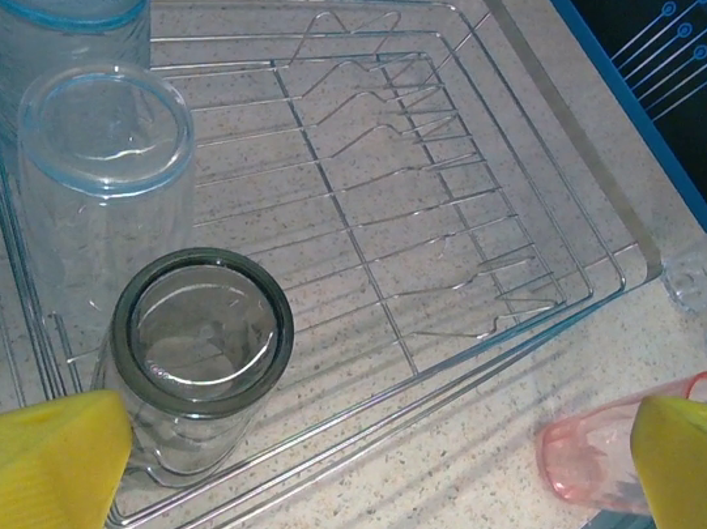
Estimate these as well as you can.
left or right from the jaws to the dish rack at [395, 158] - Right.
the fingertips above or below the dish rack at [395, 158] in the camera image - Below.
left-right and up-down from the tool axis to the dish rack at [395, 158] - 1.4 cm to the right and 7.6 cm down.
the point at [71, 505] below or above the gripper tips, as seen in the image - Below.
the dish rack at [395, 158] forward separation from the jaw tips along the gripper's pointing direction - 38.1 cm.
